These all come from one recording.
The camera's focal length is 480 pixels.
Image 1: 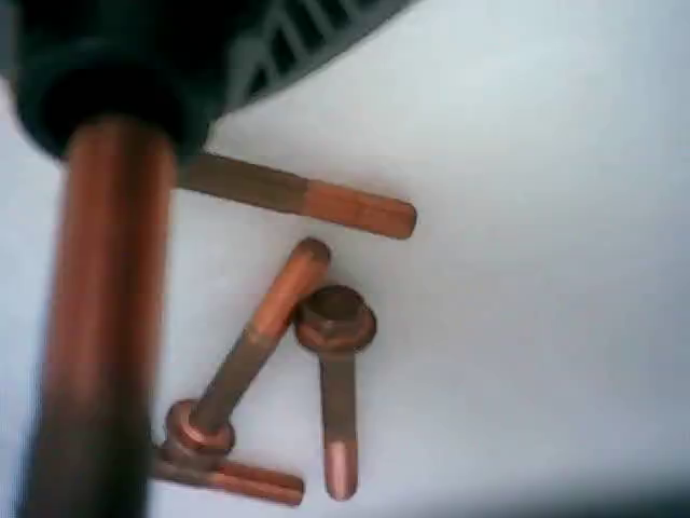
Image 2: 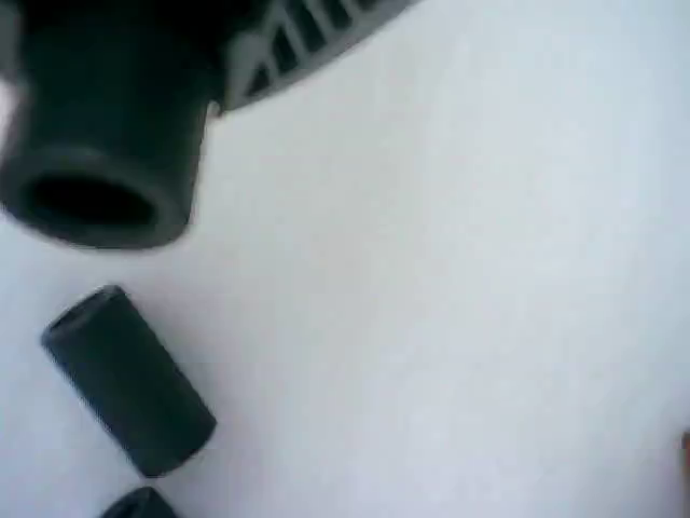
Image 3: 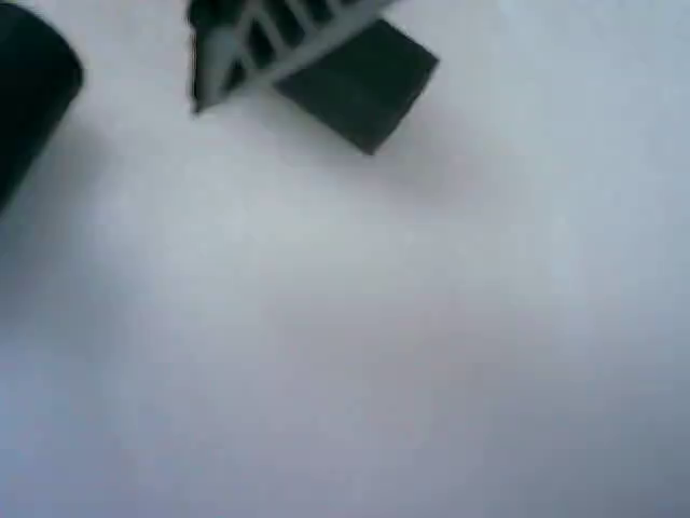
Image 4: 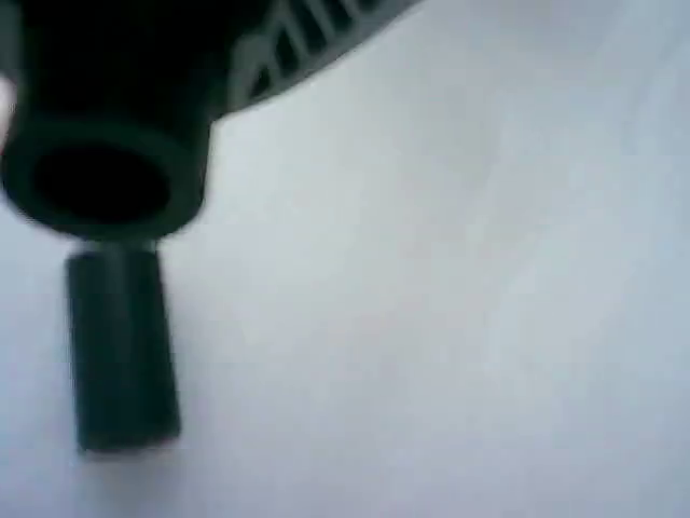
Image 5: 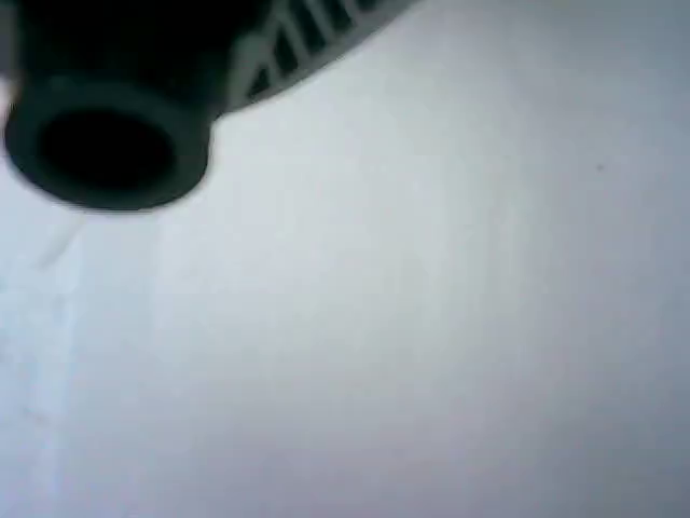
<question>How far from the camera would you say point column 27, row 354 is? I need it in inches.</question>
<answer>9.2</answer>
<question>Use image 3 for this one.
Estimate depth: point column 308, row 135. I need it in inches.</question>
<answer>6.3</answer>
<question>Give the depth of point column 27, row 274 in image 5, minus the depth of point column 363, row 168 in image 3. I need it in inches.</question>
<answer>2.5</answer>
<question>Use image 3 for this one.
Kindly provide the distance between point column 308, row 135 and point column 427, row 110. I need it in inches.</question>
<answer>1.5</answer>
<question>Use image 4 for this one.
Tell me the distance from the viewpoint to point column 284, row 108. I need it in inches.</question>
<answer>8.4</answer>
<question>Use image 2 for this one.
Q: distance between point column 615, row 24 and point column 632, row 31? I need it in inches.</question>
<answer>0.4</answer>
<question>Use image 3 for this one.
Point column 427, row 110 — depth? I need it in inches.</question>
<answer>6.1</answer>
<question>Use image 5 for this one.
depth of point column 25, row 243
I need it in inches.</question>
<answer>8.7</answer>
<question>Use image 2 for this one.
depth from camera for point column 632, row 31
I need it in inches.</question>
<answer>9.2</answer>
